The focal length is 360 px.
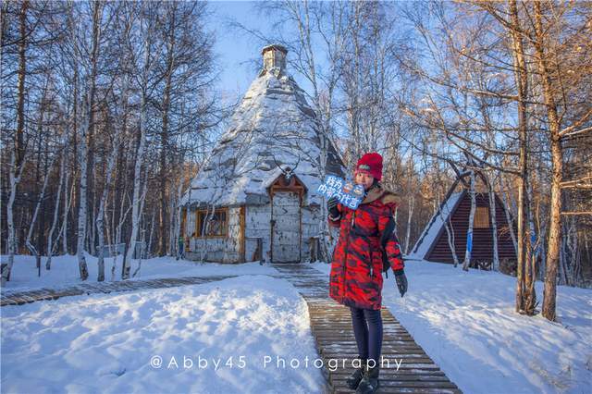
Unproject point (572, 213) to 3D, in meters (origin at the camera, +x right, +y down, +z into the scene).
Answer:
(3.96, 0.23, 5.19)

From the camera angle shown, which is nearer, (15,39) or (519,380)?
(519,380)

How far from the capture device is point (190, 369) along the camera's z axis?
137 inches

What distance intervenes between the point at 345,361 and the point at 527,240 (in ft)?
13.6

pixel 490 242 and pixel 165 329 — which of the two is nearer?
pixel 165 329

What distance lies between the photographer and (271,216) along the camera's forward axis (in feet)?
42.1

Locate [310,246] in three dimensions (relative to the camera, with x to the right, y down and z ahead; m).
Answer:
(0.51, 1.77, 12.98)

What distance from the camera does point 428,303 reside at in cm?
649

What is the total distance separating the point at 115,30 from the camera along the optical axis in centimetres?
894

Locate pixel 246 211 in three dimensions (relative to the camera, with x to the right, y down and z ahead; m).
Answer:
(-1.74, 0.50, 12.75)

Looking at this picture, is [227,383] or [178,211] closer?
[227,383]

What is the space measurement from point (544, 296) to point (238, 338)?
4863mm

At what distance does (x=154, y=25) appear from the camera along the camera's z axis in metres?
8.88

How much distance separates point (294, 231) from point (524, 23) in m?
9.15

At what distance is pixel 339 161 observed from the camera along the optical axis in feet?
51.3

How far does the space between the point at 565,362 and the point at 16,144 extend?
13408 mm

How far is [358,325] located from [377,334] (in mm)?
199

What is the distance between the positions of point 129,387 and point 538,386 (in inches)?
161

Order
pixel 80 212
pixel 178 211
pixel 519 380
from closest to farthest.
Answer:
pixel 519 380
pixel 80 212
pixel 178 211

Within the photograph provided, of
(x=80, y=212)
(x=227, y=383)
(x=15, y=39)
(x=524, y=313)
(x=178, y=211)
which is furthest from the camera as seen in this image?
(x=178, y=211)

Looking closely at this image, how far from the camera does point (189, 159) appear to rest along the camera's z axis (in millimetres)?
16141

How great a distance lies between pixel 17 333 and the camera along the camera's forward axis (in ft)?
13.8

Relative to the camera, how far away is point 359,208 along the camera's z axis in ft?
10.5
